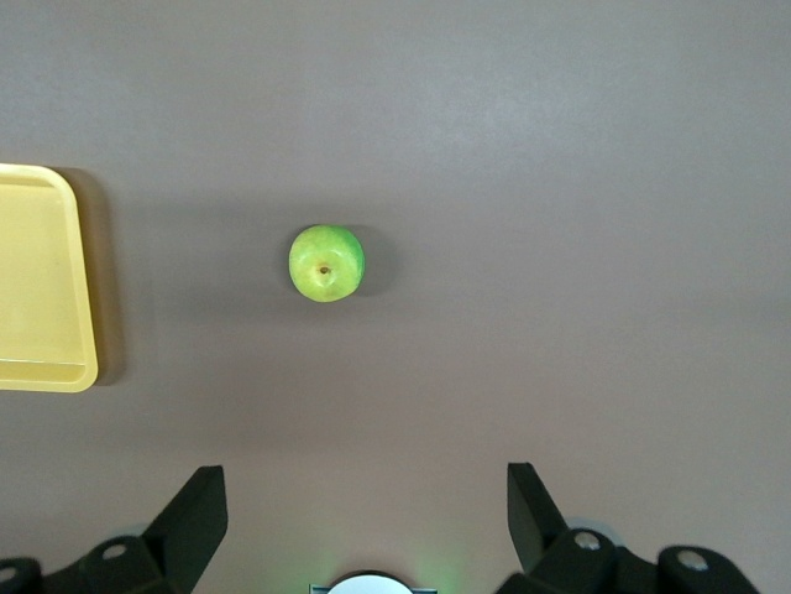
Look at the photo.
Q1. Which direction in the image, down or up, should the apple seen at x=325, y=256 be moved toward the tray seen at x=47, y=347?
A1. down

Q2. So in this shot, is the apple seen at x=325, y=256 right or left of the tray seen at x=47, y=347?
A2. right

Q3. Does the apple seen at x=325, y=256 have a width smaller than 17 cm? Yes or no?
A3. yes

